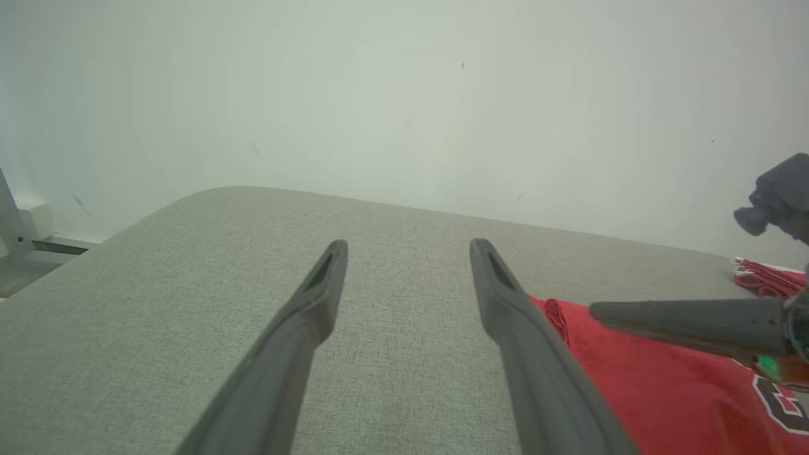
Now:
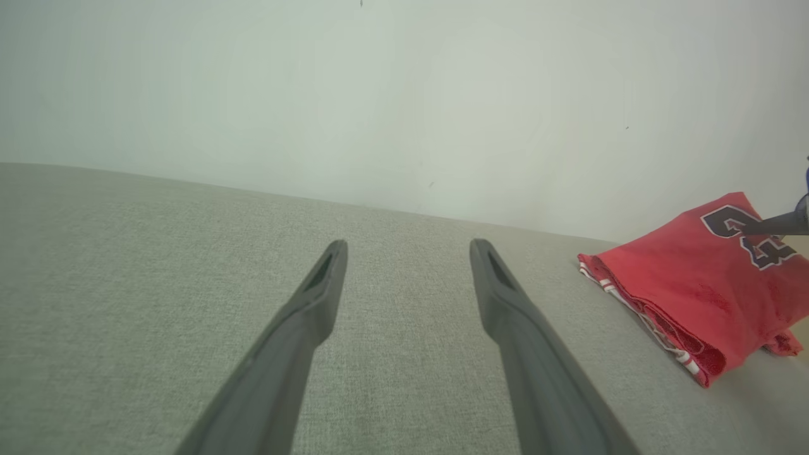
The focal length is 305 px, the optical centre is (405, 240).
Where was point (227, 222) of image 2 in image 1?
[379, 219]
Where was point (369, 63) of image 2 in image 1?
[467, 108]
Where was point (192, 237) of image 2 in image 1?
[363, 226]
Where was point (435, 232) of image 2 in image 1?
[522, 232]
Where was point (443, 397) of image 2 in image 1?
hidden
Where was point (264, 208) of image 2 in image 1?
[398, 213]
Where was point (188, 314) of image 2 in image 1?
[374, 262]
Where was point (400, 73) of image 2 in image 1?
[491, 113]
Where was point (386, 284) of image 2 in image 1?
hidden
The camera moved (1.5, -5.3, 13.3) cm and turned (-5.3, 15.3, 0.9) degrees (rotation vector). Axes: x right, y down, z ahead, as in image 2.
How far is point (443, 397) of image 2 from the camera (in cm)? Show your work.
Match in image 1: hidden, so can't triangulate
Estimated depth: about 19.1 cm
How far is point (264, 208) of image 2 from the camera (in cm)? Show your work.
Match in image 1: (398, 213)
Lens distortion: small
Corrected for the turn = (398, 213) rotated by (5.3, -15.3, -0.9) degrees = (313, 183)
Disparity in x = 313 - 264 = 49 px
Pixels from centre = 313 - 405 = -92 px
Depth = (focal length * move right - pixels from centre * move ahead) / disparity = (305 * 1.5 - (-92) * 13.3) / 49 = (457.5 - (-1223.6)) / 49 = 1681.1 / 49 = 34.3 cm
